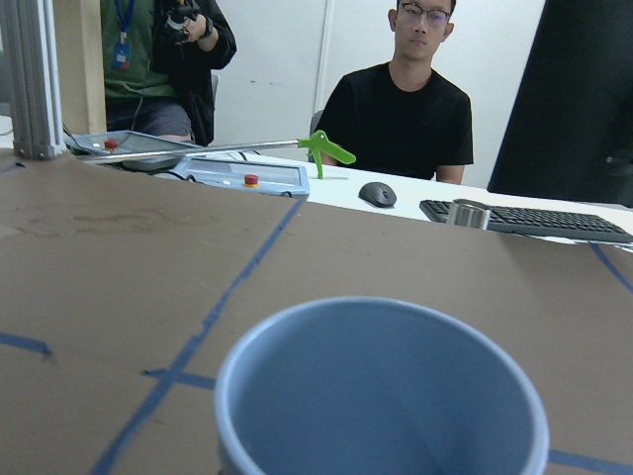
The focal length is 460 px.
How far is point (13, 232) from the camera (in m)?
0.525
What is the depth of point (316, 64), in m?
2.410
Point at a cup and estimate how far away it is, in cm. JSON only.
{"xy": [467, 213], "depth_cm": 77.7}
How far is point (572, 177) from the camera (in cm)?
63.6
